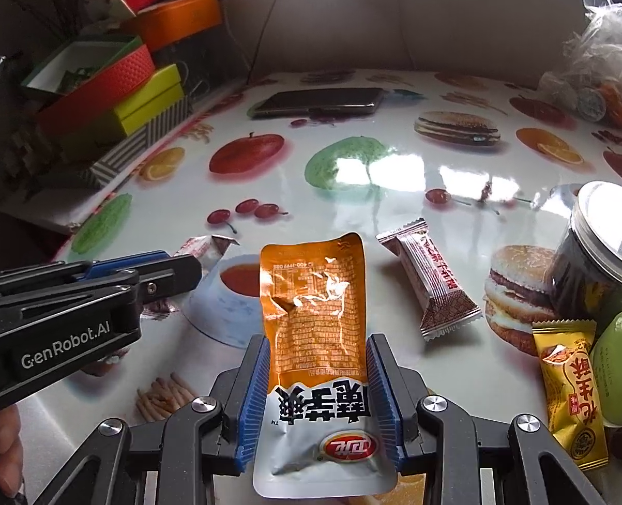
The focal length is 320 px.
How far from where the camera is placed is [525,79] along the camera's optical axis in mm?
384

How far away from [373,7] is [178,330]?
56.0cm

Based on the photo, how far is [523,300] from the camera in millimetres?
150

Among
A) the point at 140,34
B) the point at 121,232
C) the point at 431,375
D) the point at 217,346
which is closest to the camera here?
the point at 431,375

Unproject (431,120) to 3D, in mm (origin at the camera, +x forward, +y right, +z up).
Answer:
(308, 130, 145)

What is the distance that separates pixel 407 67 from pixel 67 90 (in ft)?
1.832

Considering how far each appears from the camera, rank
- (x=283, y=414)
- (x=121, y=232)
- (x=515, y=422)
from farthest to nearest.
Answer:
(x=121, y=232) → (x=283, y=414) → (x=515, y=422)

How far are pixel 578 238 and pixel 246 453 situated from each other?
0.536ft

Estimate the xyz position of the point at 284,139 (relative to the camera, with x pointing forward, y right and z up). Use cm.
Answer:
(32.8, -2.9, 12.2)

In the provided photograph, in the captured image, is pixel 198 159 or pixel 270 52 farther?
pixel 270 52

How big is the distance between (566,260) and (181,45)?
629 millimetres

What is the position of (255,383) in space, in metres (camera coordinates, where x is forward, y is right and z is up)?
(0.093, -0.018, -0.041)

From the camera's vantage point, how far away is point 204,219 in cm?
25.5

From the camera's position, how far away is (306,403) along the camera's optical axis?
0.110 meters

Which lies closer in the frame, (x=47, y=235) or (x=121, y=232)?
(x=121, y=232)

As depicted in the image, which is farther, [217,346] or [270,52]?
[270,52]

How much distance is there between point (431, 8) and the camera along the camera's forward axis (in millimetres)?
384

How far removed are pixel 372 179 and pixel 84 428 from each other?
0.279m

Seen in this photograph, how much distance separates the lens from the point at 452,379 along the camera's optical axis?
13.2cm

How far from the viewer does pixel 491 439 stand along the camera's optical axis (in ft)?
0.206

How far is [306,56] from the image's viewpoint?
514mm

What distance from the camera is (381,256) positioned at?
19.2 centimetres

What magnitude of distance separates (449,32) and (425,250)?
1.528ft
